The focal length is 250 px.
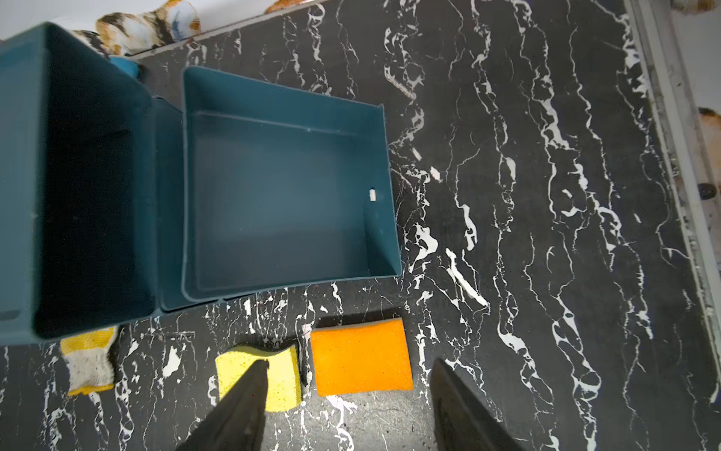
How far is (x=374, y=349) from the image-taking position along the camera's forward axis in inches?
11.62

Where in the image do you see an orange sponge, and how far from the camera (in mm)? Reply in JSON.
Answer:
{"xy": [360, 356], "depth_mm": 297}

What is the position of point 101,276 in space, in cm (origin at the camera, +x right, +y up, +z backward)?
(-21.7, -3.9, -22.0)

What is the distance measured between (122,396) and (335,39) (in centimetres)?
59.2

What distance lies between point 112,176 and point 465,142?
380 mm

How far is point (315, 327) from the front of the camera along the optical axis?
1.091 feet

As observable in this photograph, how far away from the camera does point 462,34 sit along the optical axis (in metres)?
0.34

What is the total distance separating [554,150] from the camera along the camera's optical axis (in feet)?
0.98

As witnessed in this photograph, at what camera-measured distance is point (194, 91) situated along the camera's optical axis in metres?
0.23

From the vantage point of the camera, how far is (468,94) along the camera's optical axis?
32.6cm

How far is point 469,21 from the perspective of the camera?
0.34 metres

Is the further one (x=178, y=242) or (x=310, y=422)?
(x=310, y=422)

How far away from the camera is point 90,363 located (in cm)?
38.6

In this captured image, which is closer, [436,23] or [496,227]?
[496,227]

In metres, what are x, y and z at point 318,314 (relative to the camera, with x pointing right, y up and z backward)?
(-0.041, -0.106, -0.334)

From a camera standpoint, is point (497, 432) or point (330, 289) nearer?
point (497, 432)

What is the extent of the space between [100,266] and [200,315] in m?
0.17

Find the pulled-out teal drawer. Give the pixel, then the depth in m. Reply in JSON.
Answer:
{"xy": [284, 187], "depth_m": 0.282}
